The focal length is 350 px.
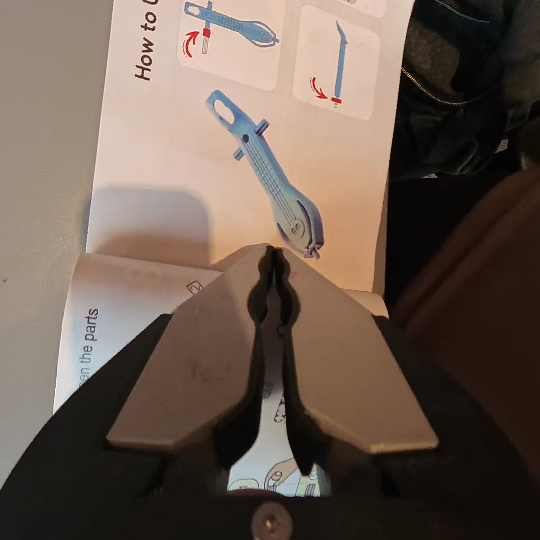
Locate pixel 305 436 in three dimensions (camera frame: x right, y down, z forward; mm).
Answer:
(8, 35, 71)

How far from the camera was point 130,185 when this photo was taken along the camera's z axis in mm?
138

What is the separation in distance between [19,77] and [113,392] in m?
0.122

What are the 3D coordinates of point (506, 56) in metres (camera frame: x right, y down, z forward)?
(0.255, -0.228, 0.376)

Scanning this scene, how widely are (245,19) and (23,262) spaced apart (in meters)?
0.131

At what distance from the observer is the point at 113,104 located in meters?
0.136

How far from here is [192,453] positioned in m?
0.063

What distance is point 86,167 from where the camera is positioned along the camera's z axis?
0.135 m

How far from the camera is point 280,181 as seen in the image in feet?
0.510

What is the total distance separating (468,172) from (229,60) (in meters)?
0.467

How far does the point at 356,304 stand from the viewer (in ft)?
0.326

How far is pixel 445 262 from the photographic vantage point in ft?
0.647

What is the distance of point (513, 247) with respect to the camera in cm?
18.6

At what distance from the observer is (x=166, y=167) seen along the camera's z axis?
0.142 metres

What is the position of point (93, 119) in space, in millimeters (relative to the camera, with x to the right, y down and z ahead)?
(-66, -57, 135)
